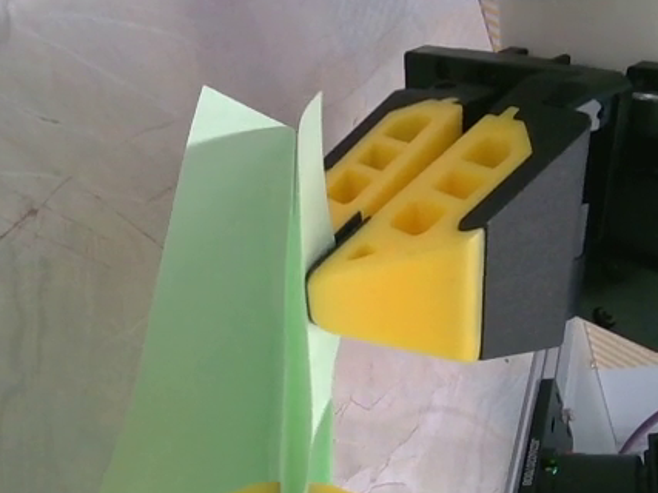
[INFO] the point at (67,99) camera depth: 0.14 m
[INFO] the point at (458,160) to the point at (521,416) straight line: 0.34 m
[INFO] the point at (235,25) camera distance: 0.21 m
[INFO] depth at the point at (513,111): 0.15 m
